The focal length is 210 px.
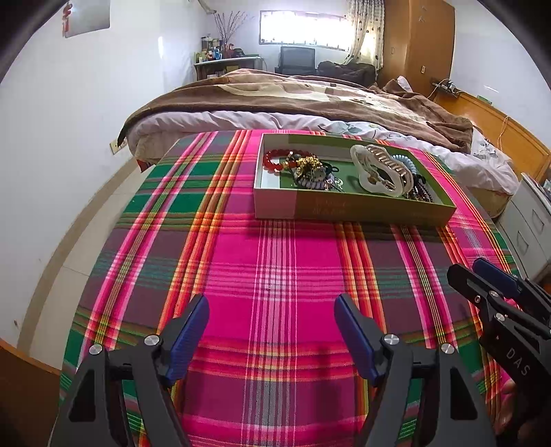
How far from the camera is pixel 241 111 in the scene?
609 millimetres

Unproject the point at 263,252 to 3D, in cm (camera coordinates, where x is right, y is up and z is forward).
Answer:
(-0.9, -1.0, 18.2)

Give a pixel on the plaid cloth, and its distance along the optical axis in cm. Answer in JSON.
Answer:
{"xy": [276, 261], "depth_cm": 17.6}

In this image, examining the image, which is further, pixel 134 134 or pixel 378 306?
pixel 134 134

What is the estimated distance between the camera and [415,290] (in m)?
0.156

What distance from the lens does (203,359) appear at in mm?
121

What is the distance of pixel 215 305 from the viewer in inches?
5.86

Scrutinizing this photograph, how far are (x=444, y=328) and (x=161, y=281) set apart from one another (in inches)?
9.86

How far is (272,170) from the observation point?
0.880ft

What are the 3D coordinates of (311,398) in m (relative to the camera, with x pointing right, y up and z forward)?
(0.024, -0.100, 0.105)

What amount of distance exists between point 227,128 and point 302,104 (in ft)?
1.103

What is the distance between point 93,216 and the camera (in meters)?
0.961

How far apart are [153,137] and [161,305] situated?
27.31 inches

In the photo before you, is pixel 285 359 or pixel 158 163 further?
pixel 158 163

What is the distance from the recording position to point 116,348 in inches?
4.56

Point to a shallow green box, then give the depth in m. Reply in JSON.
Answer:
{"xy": [344, 206], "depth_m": 0.193}

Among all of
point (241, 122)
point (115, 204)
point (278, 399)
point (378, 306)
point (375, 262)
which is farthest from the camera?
point (115, 204)

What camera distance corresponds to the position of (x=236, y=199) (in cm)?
22.9

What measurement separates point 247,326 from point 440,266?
0.654 ft
